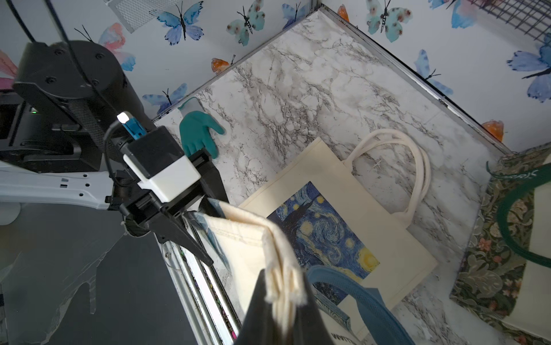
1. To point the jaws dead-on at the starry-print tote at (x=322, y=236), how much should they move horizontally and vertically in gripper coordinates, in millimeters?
right: 104 mm, down: 242 mm
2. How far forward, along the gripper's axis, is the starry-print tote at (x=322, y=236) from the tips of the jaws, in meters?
roughly 0.282 m
